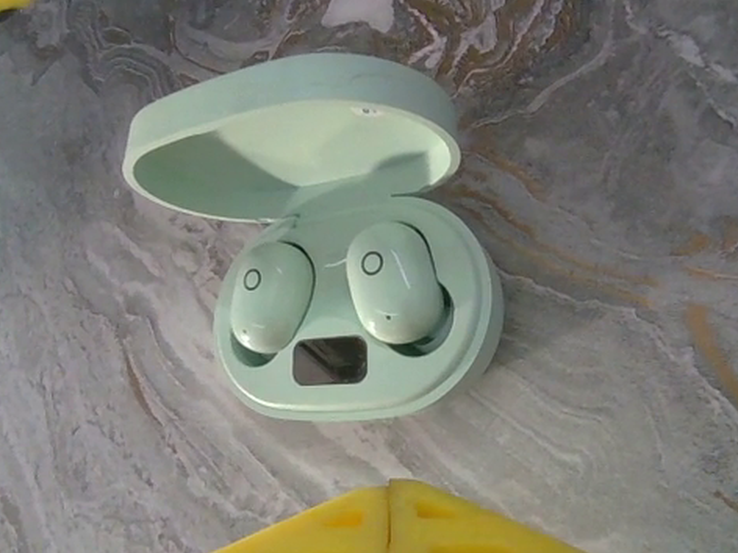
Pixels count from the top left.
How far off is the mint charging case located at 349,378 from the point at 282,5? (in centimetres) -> 10.9
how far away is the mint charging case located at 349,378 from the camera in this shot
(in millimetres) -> 110
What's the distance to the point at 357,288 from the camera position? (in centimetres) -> 10.6
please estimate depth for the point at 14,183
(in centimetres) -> 20.9
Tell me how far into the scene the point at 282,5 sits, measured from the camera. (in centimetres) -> 16.5
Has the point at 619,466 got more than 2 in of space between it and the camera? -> yes
